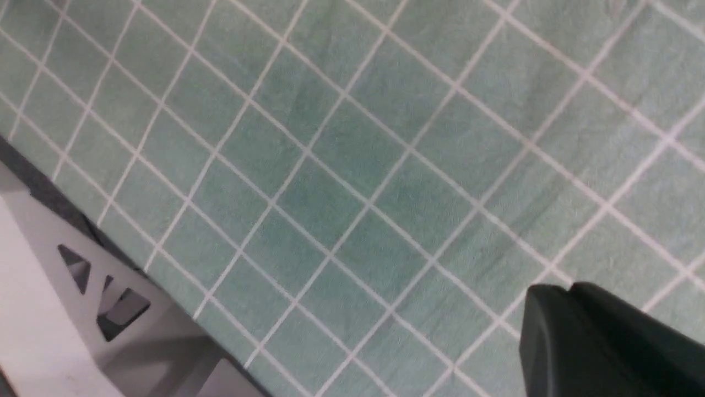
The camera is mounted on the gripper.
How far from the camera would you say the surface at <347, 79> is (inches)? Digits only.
11.3
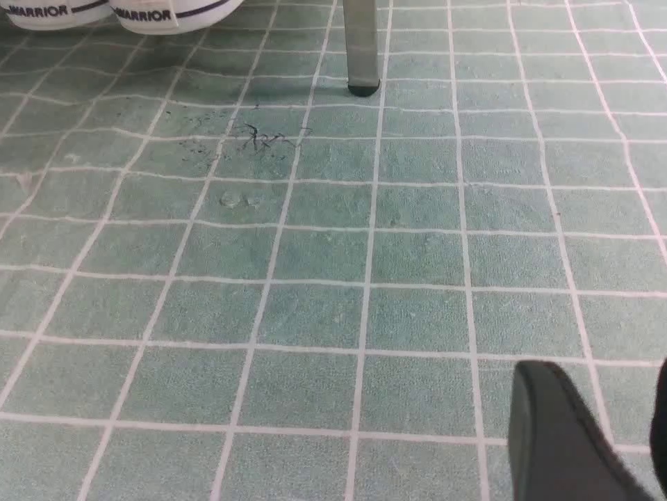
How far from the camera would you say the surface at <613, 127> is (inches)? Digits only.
14.8
